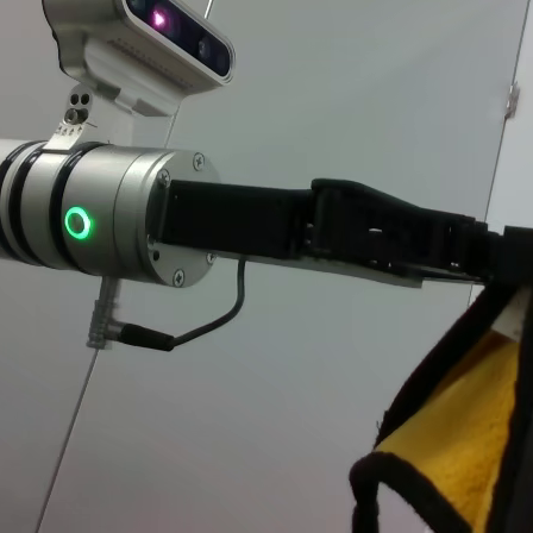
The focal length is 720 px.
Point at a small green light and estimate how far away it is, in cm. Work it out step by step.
Location: (77, 223)
Opposite edges: (67, 212), (89, 234)
Size in pixels = √((89 − 67)² + (234 − 212)²) = 31 px
Real size ≈ 1.4 cm
Depth = focal length × real size / size in pixels = 720 × 1.4 / 31 = 32.5 cm
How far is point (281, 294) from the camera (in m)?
0.741
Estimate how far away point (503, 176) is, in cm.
91.2
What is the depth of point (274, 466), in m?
0.701
